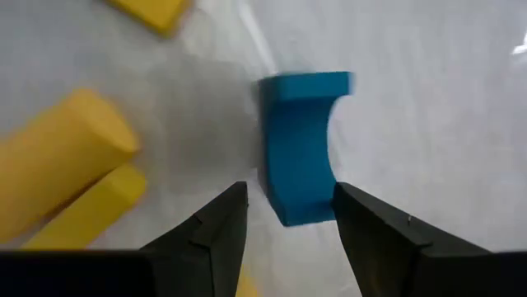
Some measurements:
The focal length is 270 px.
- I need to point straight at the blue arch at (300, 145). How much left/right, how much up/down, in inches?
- 0.3 in right and 0.6 in up
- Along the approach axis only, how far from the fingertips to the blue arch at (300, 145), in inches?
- 0.7 in
